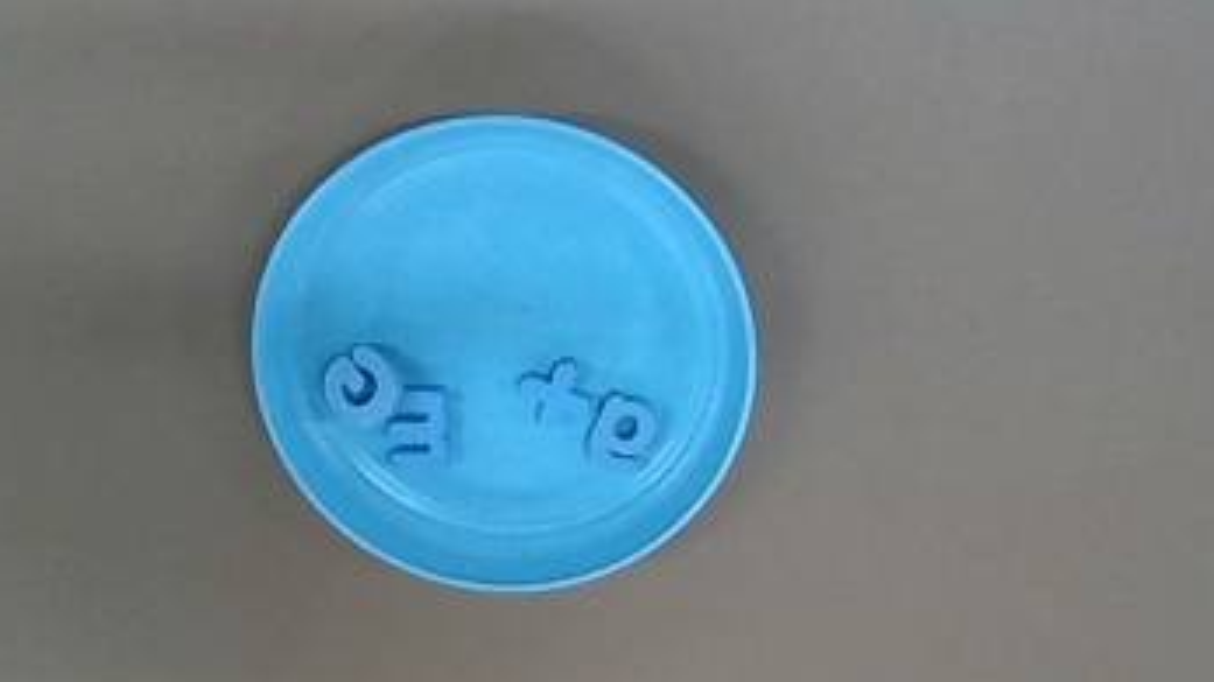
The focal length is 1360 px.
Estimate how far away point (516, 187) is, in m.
0.529
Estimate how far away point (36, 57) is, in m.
0.518
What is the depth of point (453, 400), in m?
0.559
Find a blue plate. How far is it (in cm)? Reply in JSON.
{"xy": [505, 337], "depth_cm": 55.0}
